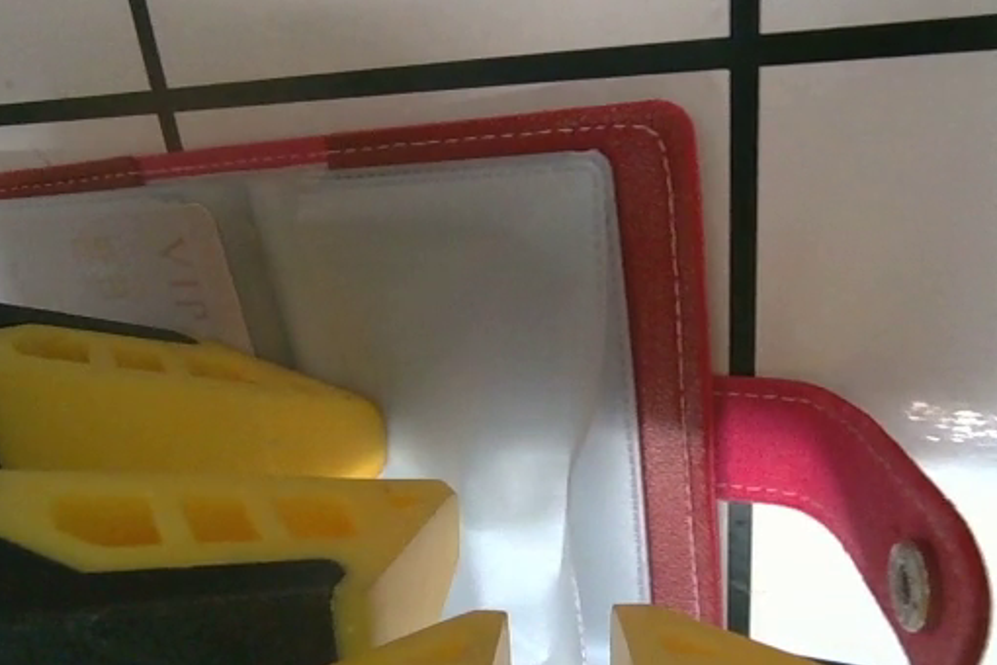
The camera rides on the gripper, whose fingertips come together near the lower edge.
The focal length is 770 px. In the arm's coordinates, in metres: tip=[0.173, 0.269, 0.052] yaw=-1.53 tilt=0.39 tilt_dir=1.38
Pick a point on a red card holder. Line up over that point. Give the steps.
Red card holder: at (780, 443)
Going straight down, the gripper lands at: (643, 494)
Offset right in the image ≈ 0.021 m
Offset up in the image ≈ 0.012 m
Image right, in the arm's axes = (cos(yaw), sin(yaw)) = (cos(-1.53), sin(-1.53)) = (0.041, -0.999)
Image up, in the arm's axes = (-sin(yaw), cos(yaw)) = (0.999, 0.041)
Move = offset right × image right + offset up × image up = 0.021 × (0.041, -0.999) + 0.012 × (0.999, 0.041) = (0.013, -0.020) m
Target = tip + move = (0.173, 0.269) + (0.013, -0.020) = (0.186, 0.249) m
Length of the move = √(0.013² + (-0.020)²) = 0.024 m
Lined up already (within 0.02 m)? 0.024 ≥ 0.02, so no
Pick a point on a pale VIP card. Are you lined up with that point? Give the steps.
Pale VIP card: at (137, 259)
Going straight down, the gripper lands at: (643, 494)
Offset right in the image ≈ -0.097 m
Offset up in the image ≈ 0.033 m
Image right, in the arm's axes = (cos(yaw), sin(yaw)) = (cos(-1.53), sin(-1.53)) = (0.041, -0.999)
Image up, in the arm's axes = (-sin(yaw), cos(yaw)) = (0.999, 0.041)
Move = offset right × image right + offset up × image up = -0.097 × (0.041, -0.999) + 0.033 × (0.999, 0.041) = (0.029, 0.098) m
Target = tip + move = (0.173, 0.269) + (0.029, 0.098) = (0.202, 0.367) m
Length of the move = √(0.029² + 0.098²) = 0.102 m
Lined up (within 0.02 m)? 0.102 ≥ 0.02, so no
